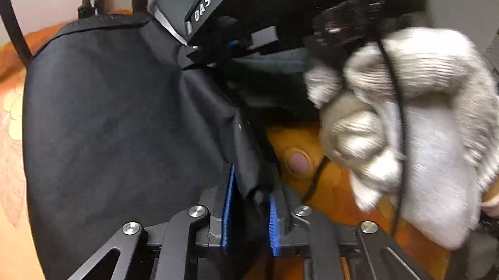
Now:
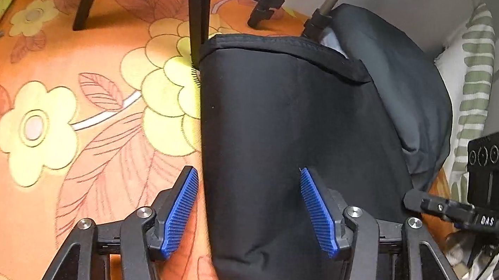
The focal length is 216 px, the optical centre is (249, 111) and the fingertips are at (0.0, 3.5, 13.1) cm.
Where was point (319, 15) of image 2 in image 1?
[135, 0]
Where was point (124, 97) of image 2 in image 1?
[2, 118]
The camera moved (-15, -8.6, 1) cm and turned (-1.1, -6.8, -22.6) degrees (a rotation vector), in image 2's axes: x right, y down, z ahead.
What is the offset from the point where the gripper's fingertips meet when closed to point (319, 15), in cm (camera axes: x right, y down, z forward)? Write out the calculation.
Same point in image 1: (135, 0)
Lens distortion: too large to triangulate
Depth: about 24.7 cm
Right of the camera: about 8.9 cm
Down from the camera: about -12.2 cm
From the fingertips = (right, down, depth) - fingertips = (8.9, -12.2, 24.7) - (0.0, 3.5, 13.1) = (8.9, -15.7, 11.6) cm
Between the fingers? no
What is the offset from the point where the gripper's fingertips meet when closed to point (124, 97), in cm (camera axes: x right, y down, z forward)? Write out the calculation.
Same point in image 1: (2, 118)
Lens distortion: too large to triangulate
Depth: about 13.5 cm
Right of the camera: about -8.9 cm
Down from the camera: about -1.0 cm
From the fingertips = (right, down, depth) - fingertips = (-8.9, -1.0, 13.5) - (0.0, 3.5, 13.1) = (-8.9, -4.5, 0.4) cm
Between the fingers? no
